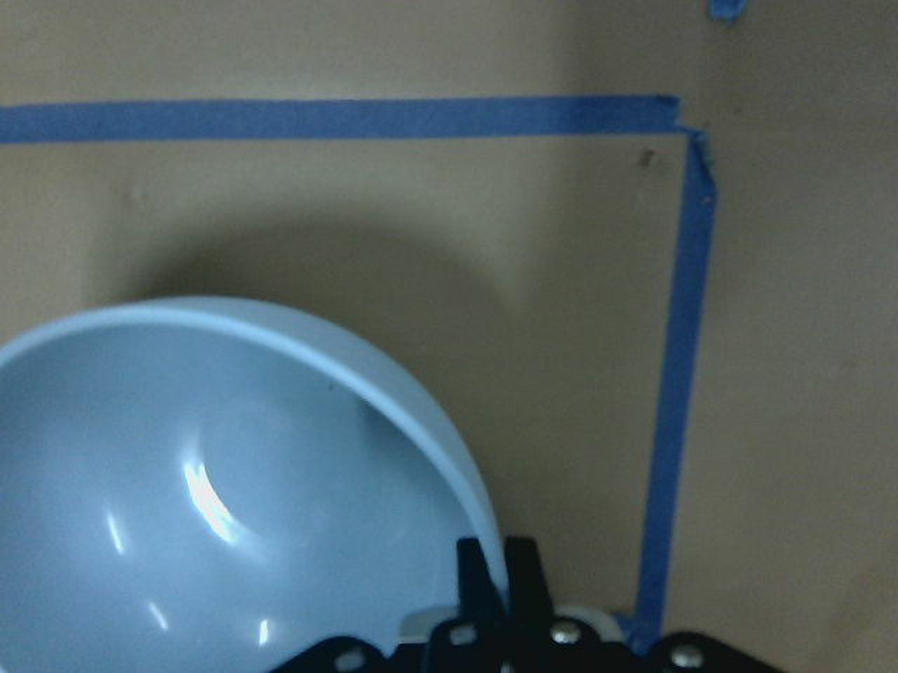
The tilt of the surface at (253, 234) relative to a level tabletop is 0°.
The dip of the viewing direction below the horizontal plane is 72°.
